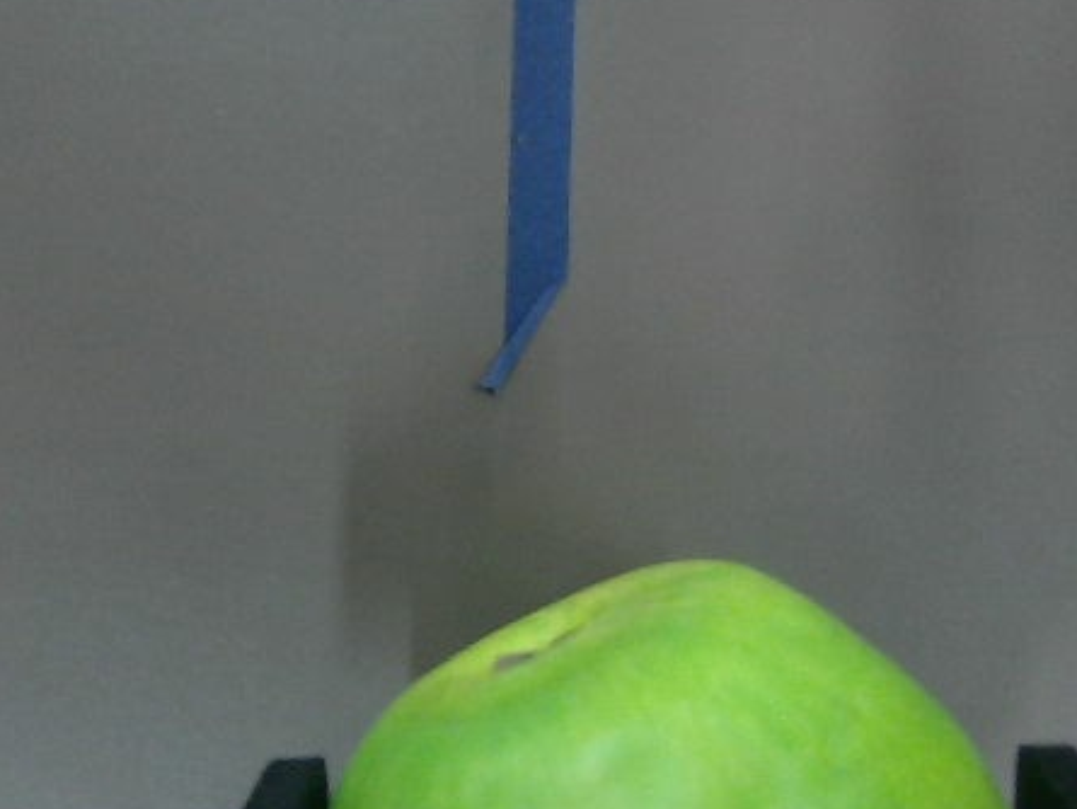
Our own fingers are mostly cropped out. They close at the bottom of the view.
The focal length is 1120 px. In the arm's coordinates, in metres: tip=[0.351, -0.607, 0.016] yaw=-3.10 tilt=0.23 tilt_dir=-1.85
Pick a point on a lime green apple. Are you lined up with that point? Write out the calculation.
Lime green apple: pixel (669, 764)
Spot straight below the gripper: (664, 779)
Gap right in the image: about -0.004 m
Gap up in the image: about 0.010 m
Image right, in the arm's axes = (cos(yaw), sin(yaw)) = (cos(-3.10), sin(-3.10)) = (-0.999, -0.042)
Image up, in the arm's axes = (-sin(yaw), cos(yaw)) = (0.042, -0.999)
Move = gap right * image right + gap up * image up = -0.004 * (-0.999, -0.042) + 0.010 * (0.042, -0.999) = (0.004, -0.010) m
Target = tip + move = (0.351, -0.607) + (0.004, -0.010) = (0.355, -0.617) m
Distance to move = sqrt(0.004^2 + (-0.010)^2) = 0.011 m
Lined up (within 0.02 m)? 0.011 < 0.02, so yes
